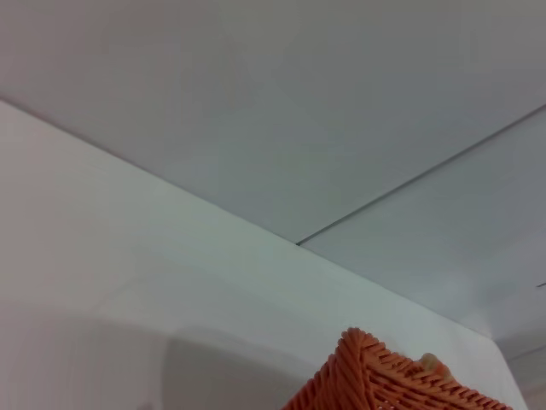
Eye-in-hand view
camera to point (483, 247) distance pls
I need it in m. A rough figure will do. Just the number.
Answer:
0.54
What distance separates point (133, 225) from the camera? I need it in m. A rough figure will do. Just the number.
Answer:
0.30
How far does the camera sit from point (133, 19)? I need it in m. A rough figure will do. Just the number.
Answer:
0.25
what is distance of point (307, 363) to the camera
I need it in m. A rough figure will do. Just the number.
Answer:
0.37
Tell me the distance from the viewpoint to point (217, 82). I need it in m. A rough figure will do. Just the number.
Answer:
0.29
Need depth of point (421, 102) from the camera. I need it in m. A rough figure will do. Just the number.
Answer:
0.34
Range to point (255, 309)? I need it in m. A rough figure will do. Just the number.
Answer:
0.35
